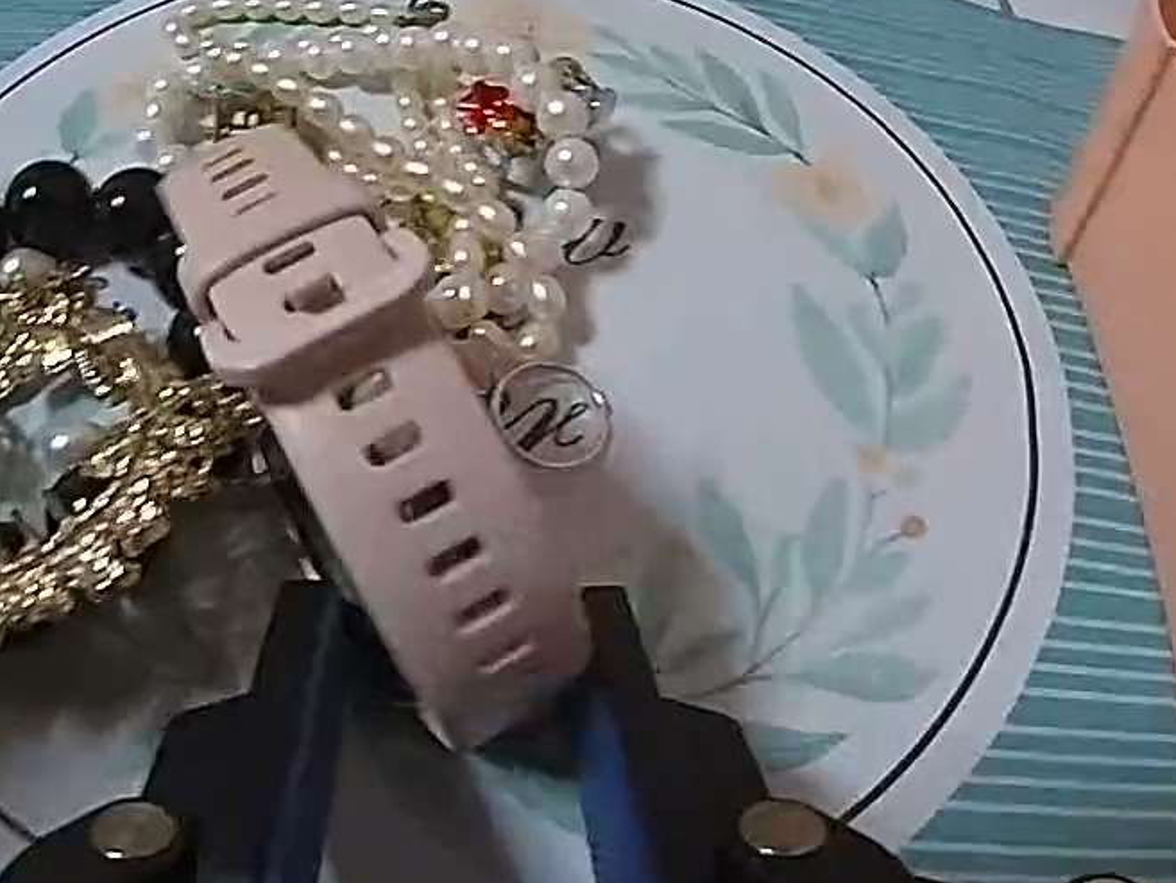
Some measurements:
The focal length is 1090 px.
need width of the pink watch
[cm] Number only.
=> 2.0
I'd like the distance from the camera to the pink watch. [cm] Number only.
=> 11.1
